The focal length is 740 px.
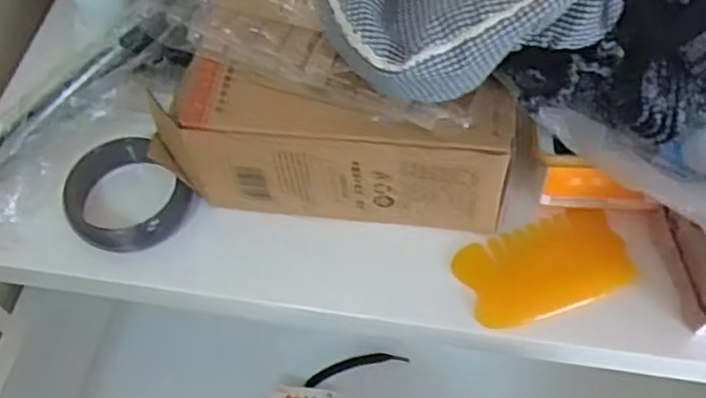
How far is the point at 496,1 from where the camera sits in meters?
0.29

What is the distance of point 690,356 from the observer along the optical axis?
0.38m

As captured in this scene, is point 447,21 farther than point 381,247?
No

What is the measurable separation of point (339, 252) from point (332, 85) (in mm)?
198

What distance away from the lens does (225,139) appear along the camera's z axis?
0.37 metres

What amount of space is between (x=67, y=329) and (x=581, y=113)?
37.7cm

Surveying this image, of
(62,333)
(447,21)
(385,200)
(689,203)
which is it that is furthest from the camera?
(62,333)

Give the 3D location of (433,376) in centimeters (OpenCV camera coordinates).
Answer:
(6.0, 13.3, 54.9)

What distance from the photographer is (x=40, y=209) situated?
42.3cm

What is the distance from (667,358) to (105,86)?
34.3 centimetres

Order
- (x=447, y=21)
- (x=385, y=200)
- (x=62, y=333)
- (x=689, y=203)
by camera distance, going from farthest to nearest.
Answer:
(x=62, y=333)
(x=385, y=200)
(x=689, y=203)
(x=447, y=21)

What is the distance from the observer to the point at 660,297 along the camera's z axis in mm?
386

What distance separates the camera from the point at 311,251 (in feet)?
1.74

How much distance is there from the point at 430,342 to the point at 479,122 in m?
0.24

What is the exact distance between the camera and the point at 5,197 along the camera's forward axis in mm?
415

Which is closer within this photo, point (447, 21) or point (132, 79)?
point (447, 21)

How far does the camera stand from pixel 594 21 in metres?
0.30

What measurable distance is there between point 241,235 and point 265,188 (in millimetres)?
112

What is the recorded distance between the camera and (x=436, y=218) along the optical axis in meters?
0.41

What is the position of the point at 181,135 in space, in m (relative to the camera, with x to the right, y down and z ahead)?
(-0.085, -0.032, 0.372)

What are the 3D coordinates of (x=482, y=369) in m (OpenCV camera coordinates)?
(0.098, 0.129, 0.553)

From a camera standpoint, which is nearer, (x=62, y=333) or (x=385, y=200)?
(x=385, y=200)

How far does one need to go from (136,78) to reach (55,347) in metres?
0.21
